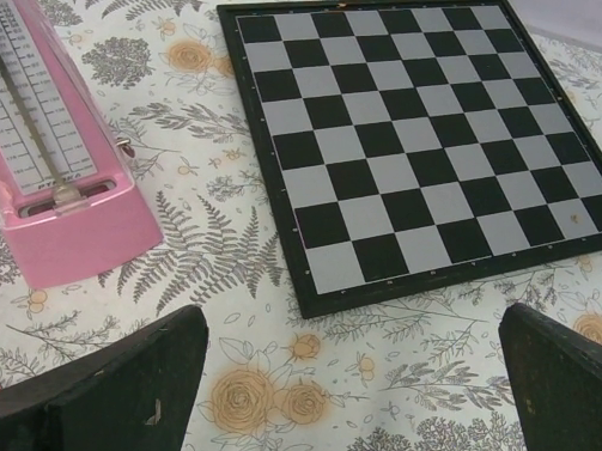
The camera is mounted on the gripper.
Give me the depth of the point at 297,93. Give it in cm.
45.5 centimeters

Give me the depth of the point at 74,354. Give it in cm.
34.6 centimeters

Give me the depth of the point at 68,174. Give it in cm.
31.9 centimeters

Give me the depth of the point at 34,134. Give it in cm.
28.8 centimeters

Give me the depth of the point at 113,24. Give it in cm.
50.1 centimeters

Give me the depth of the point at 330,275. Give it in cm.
37.0 centimeters

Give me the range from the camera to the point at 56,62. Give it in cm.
26.8 centimeters

